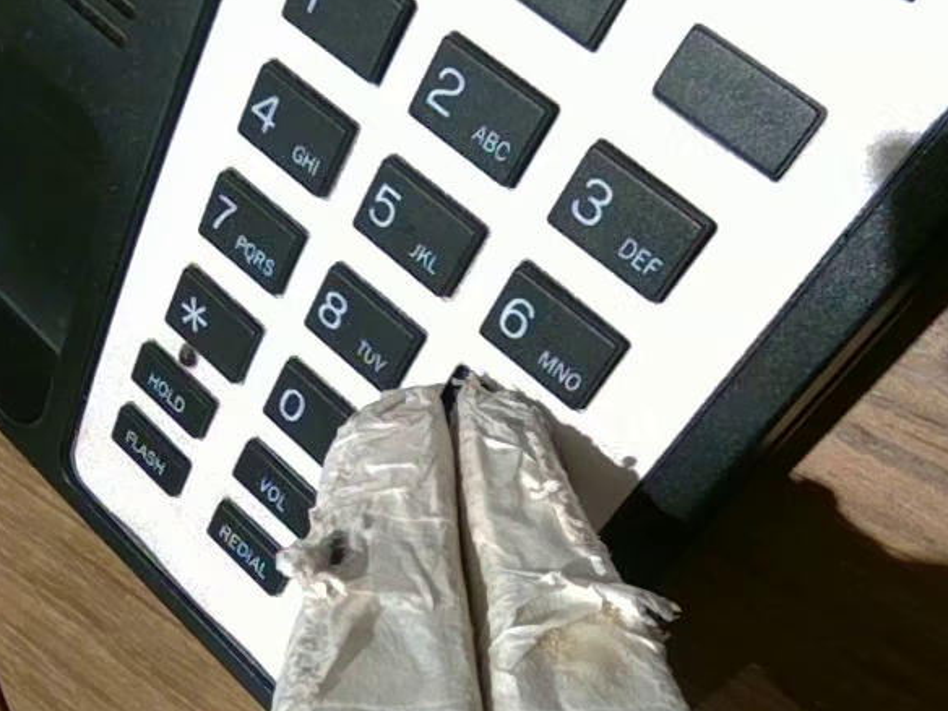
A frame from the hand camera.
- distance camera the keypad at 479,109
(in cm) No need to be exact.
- 11 cm
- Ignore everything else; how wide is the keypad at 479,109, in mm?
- 10 mm
